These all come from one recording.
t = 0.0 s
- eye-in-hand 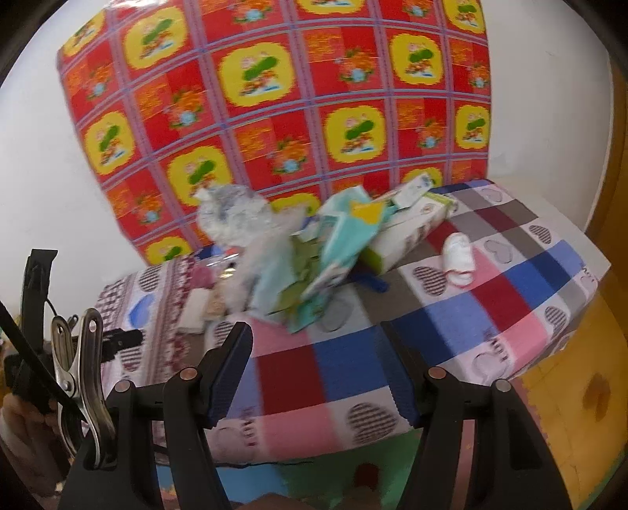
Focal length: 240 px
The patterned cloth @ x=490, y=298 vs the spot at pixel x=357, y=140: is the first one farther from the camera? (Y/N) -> N
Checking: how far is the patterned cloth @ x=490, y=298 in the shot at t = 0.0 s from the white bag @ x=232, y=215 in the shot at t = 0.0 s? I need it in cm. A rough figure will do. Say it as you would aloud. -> Forty-three centimetres
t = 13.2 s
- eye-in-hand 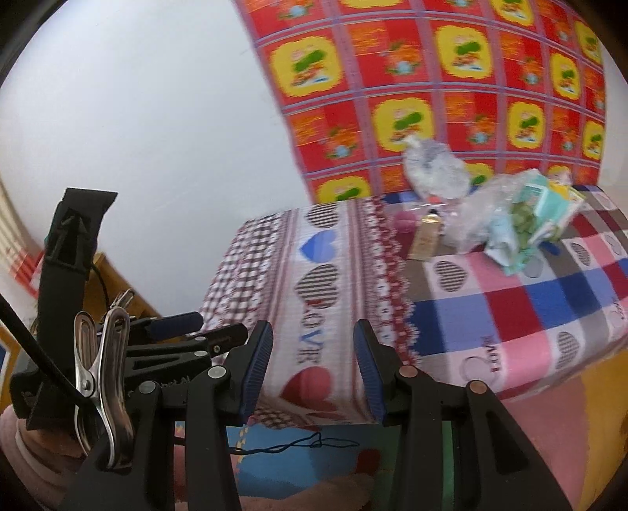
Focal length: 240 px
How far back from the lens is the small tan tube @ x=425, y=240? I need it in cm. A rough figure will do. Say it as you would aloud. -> Thirty-seven centimetres
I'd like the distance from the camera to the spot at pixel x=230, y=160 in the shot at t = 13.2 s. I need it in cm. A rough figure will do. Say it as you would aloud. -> Forty-eight centimetres
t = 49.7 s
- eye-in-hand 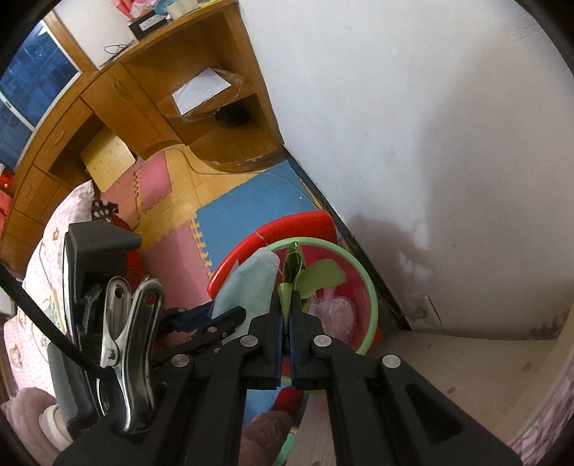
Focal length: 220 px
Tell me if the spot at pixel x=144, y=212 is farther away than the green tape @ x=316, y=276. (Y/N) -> Y
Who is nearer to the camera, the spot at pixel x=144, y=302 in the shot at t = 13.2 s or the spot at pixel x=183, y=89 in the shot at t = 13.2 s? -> The spot at pixel x=183, y=89 in the shot at t = 13.2 s
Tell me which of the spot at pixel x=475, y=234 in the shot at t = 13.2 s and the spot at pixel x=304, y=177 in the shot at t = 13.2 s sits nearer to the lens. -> The spot at pixel x=475, y=234 in the shot at t = 13.2 s
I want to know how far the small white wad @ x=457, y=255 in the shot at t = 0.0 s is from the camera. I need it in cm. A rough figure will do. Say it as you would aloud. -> Thirty centimetres
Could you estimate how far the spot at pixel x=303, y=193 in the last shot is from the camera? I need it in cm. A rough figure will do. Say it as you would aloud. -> One hundred centimetres
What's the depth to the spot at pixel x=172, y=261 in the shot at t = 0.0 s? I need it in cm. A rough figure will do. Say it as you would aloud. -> Forty-six centimetres
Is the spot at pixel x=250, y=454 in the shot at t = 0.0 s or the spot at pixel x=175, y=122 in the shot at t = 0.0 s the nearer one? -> The spot at pixel x=250, y=454 in the shot at t = 0.0 s
